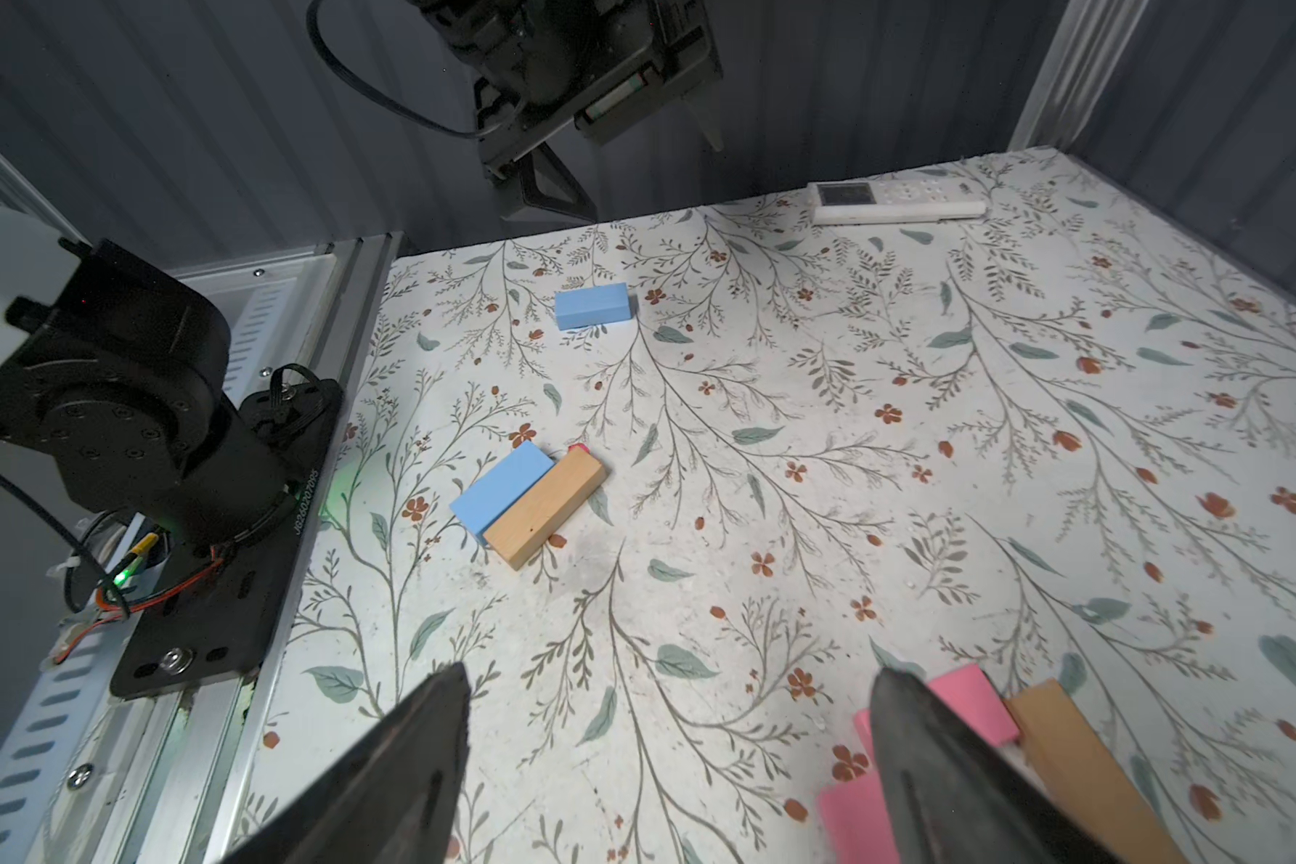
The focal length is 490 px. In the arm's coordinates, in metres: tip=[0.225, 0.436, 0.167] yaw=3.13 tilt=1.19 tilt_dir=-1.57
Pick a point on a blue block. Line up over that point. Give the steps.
Blue block: at (588, 306)
Spot straight below the gripper: (688, 801)
Offset right in the image ≈ -0.078 m
Offset up in the image ≈ 0.299 m
Image right, in the arm's axes = (cos(yaw), sin(yaw)) = (cos(3.13), sin(3.13)) = (-1.000, 0.012)
Image up, in the arm's axes = (-sin(yaw), cos(yaw)) = (-0.012, -1.000)
Move = offset right × image right + offset up × image up = -0.078 × (-1.000, 0.012) + 0.299 × (-0.012, -1.000) = (0.074, -0.300) m
Goal = tip + move = (0.225, 0.436) + (0.074, -0.300) = (0.299, 0.136) m
Distance to move = √(0.074² + (-0.300)²) = 0.309 m
Already lined up (within 0.02 m)? 0.309 ≥ 0.02, so no
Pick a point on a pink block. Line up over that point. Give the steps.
Pink block: at (854, 801)
Spot straight below the gripper: (688, 801)
Offset right in the image ≈ 0.067 m
Offset up in the image ≈ 0.000 m
Image right, in the arm's axes = (cos(yaw), sin(yaw)) = (cos(3.13), sin(3.13)) = (-1.000, 0.012)
Image up, in the arm's axes = (-sin(yaw), cos(yaw)) = (-0.012, -1.000)
Move = offset right × image right + offset up × image up = 0.067 × (-1.000, 0.012) + 0.000 × (-0.012, -1.000) = (-0.067, 0.001) m
Goal = tip + move = (0.225, 0.436) + (-0.067, 0.001) = (0.158, 0.437) m
Distance to move = √((-0.067)² + 0.001²) = 0.067 m
Already lined up (within 0.02 m)? 0.067 ≥ 0.02, so no
